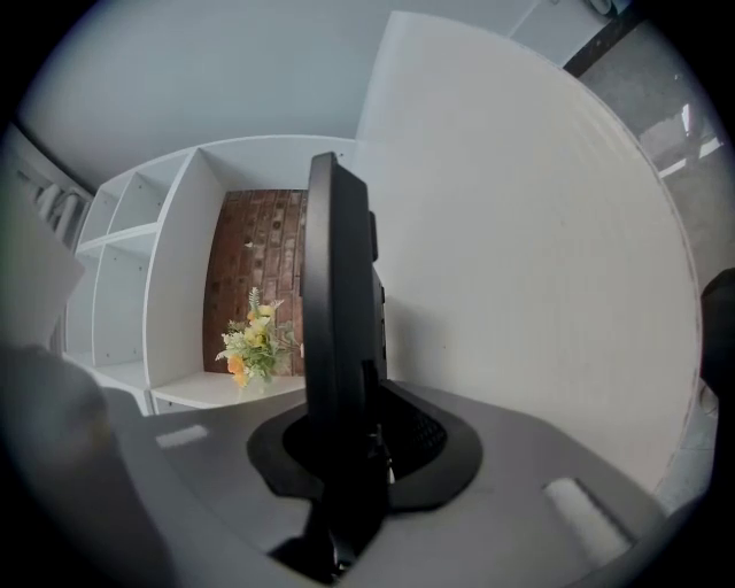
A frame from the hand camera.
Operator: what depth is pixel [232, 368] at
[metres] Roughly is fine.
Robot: It's 0.28 metres away.
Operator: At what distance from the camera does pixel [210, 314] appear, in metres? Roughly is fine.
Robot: Approximately 0.52 metres.
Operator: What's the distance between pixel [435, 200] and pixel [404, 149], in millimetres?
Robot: Close to 93 millimetres.
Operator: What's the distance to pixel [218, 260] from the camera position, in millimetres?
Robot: It's about 551 millimetres away.
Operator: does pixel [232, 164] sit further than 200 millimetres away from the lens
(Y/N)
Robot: Y
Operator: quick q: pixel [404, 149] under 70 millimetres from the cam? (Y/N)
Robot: N
